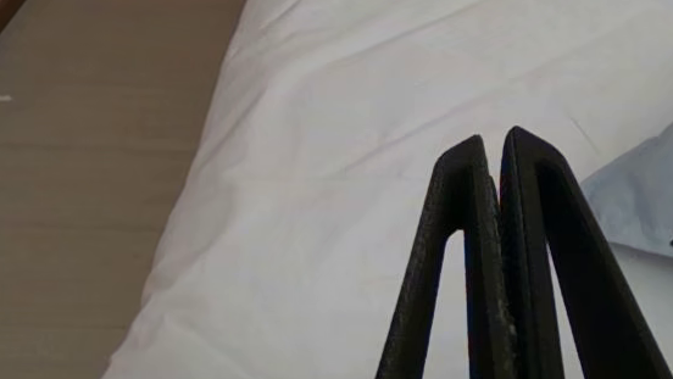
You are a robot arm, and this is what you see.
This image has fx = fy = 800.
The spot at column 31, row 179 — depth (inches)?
Approx. 55.1 inches.
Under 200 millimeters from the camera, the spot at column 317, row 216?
No.
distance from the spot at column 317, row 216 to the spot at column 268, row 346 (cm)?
Approx. 9.2 centimeters.
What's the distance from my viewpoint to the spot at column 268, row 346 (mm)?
Approx. 430 millimeters.
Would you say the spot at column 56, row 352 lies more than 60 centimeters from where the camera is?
Yes.
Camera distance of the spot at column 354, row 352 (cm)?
Approx. 42.3 centimeters.
